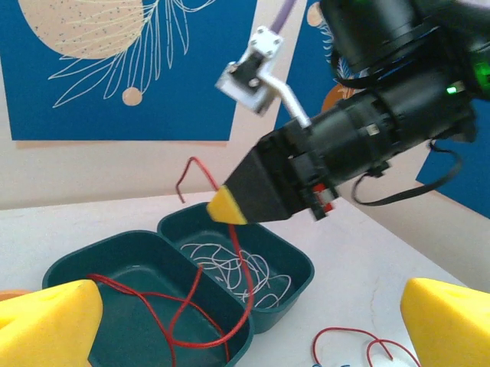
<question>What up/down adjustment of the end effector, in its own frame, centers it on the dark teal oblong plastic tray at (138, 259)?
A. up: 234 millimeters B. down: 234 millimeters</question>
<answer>B</answer>
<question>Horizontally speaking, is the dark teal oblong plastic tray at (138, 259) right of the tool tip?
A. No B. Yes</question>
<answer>A</answer>
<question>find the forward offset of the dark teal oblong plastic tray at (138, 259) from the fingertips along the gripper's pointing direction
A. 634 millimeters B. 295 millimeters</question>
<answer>B</answer>
